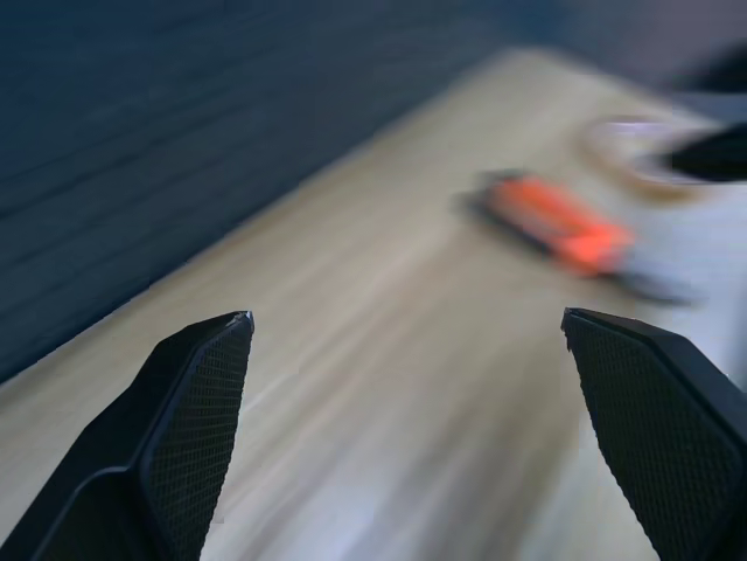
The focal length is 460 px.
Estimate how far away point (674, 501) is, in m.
0.067
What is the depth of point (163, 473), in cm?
6.2
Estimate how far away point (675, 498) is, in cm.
6.7
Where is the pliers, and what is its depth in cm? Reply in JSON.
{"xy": [559, 223], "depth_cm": 33.1}
